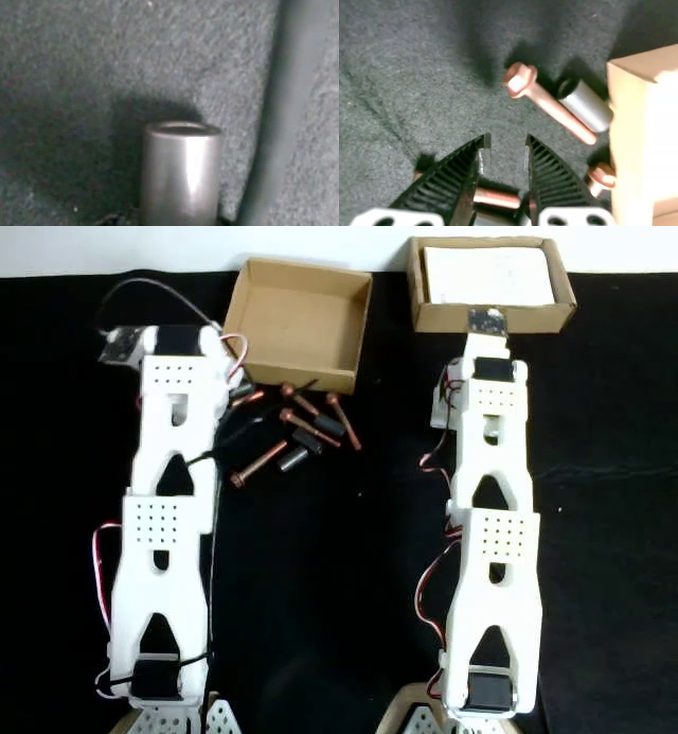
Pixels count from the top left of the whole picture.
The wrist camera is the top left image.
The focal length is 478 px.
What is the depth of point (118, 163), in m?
0.174
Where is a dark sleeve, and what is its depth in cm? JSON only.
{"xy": [176, 201], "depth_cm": 12.8}
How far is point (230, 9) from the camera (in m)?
0.163
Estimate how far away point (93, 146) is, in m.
0.173
